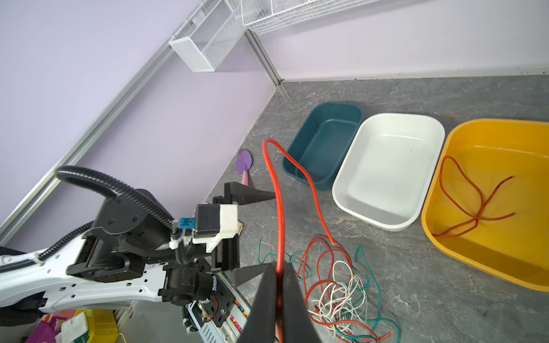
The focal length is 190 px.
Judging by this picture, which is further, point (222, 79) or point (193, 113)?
point (222, 79)

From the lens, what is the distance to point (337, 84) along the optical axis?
0.692m

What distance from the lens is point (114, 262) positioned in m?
0.267

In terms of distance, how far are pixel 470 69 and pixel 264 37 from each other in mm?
665

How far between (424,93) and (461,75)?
8.6 centimetres

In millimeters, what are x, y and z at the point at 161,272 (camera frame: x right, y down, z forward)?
(-266, 229, 438)

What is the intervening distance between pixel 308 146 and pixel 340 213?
0.740 ft

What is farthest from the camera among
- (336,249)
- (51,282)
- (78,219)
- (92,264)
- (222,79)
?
(222,79)

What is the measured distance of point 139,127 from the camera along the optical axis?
1.973ft

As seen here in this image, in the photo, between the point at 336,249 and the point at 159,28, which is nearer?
the point at 336,249

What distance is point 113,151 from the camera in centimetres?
57.0

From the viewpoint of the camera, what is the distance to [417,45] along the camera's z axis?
0.509 meters

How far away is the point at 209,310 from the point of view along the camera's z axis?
0.505 metres

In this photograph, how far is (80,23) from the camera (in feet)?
1.549

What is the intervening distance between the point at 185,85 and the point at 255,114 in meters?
0.321

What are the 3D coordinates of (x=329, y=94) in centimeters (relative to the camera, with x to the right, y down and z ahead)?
(18.5, -23.6, 68.7)

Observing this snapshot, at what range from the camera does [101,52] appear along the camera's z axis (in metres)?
0.507
